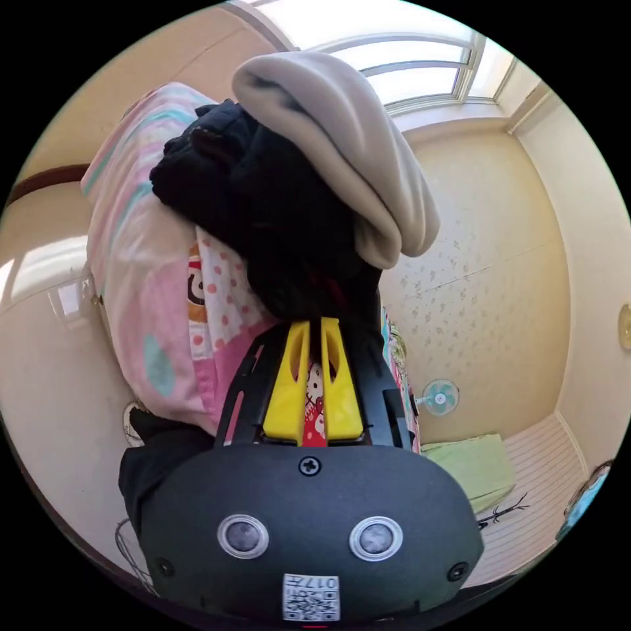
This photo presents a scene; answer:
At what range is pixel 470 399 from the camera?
176.4cm

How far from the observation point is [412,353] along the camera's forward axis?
187.8cm

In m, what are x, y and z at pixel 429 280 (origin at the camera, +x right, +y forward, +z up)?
(1.085, 1.612, 0.393)

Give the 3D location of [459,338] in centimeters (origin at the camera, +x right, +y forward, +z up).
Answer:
(151.1, 166.3, -19.1)

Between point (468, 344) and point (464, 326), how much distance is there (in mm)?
234

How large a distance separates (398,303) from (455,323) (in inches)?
26.61

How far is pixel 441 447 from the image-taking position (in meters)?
1.95

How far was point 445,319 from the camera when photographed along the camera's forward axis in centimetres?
166.6

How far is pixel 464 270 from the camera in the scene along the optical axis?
146.4 cm

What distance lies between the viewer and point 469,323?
1584 millimetres

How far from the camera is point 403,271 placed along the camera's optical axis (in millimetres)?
1669

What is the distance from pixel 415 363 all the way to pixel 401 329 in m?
0.45

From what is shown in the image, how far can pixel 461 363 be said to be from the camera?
1.72 metres

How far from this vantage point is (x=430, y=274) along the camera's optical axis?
1.59 meters

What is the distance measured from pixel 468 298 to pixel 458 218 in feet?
2.63

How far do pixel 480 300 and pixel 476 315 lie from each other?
165 mm

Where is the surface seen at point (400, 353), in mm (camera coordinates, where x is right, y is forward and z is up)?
(704, 1500, -283)
